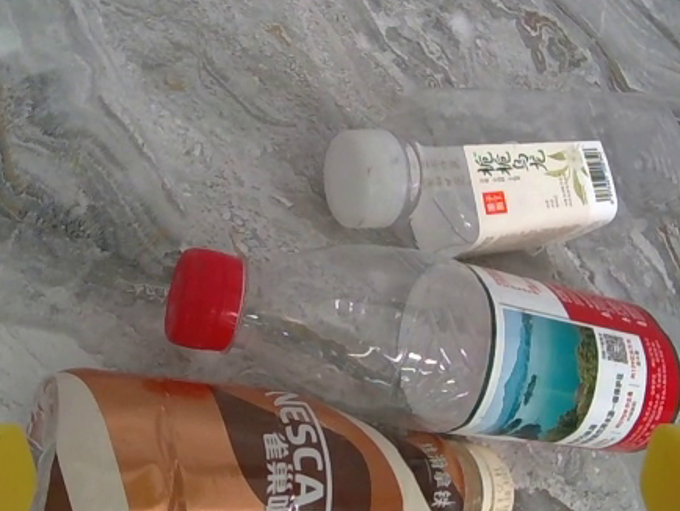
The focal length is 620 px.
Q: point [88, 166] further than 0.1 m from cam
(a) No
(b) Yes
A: b
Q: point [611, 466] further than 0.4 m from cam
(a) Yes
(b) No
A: b
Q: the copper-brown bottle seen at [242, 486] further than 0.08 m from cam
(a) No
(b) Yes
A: b
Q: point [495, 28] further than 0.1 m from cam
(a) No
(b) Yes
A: b
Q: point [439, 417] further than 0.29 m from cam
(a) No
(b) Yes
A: a
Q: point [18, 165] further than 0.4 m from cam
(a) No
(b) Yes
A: a
